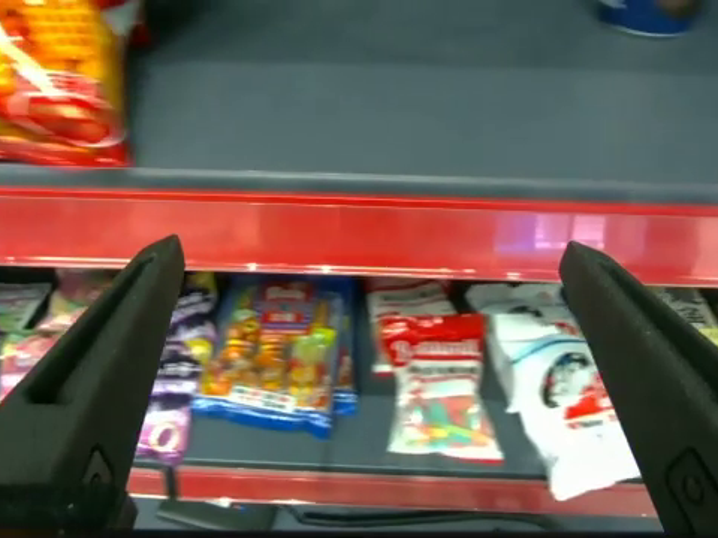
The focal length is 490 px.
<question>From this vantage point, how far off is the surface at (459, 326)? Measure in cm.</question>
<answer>58.0 centimetres</answer>
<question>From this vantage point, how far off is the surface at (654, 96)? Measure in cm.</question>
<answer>29.1 centimetres</answer>
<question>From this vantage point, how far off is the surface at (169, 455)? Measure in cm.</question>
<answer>49.9 centimetres</answer>
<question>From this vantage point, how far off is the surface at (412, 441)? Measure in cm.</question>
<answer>51.0 centimetres</answer>
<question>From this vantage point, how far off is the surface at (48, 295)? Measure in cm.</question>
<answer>62.5 centimetres</answer>
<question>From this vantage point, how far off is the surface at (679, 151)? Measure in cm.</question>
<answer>25.5 centimetres</answer>
